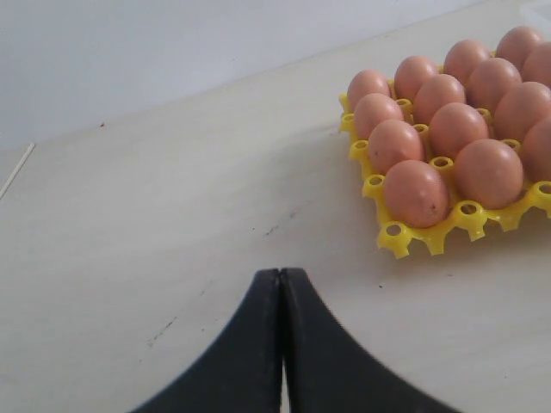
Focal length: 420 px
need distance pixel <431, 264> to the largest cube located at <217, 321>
not in frame
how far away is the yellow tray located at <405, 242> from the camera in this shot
27.9 cm
